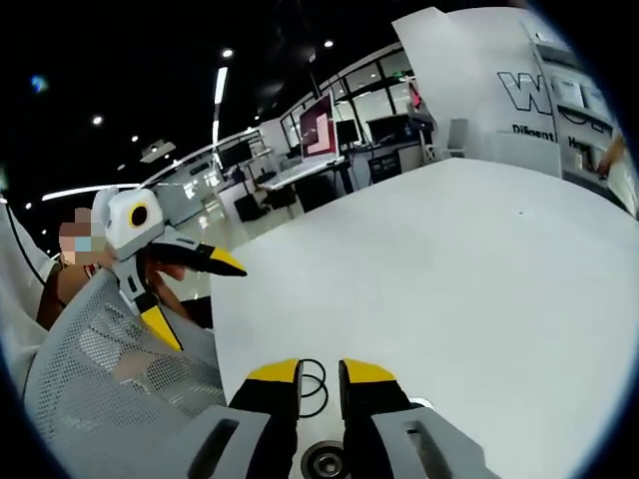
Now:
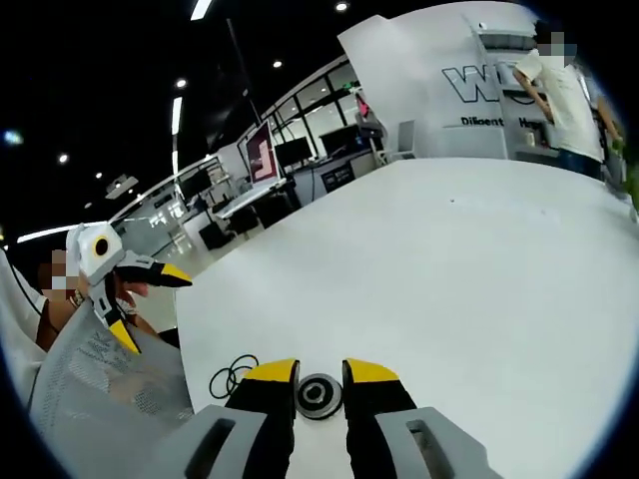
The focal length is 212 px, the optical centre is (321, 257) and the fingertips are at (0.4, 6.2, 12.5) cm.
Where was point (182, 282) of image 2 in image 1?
[234, 271]
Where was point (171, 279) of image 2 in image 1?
[220, 266]
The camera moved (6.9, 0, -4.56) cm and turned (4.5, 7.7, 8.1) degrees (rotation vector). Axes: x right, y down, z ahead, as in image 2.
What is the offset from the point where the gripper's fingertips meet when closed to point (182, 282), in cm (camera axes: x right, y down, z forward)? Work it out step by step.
In image 1: (234, 271)
Lens distortion: too large to triangulate
Depth ≈ 23.3 cm
Right of the camera ≈ -18.2 cm
Down from the camera ≈ 3.3 cm
Offset = (right, down, depth) - fingertips = (-18.2, 3.3, 23.3) - (0.4, 6.2, 12.5) = (-18.6, -2.9, 10.8) cm
Between the fingers? no
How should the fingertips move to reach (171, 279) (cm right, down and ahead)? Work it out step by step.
In image 1: (220, 266)
Lens distortion: too large to triangulate
Depth ≈ 22.7 cm
Right of the camera ≈ -19.7 cm
Down from the camera ≈ 3.0 cm
Offset = (right, down, depth) - fingertips = (-19.7, 3.0, 22.7) - (0.4, 6.2, 12.5) = (-20.1, -3.2, 10.2) cm
Between the fingers? no
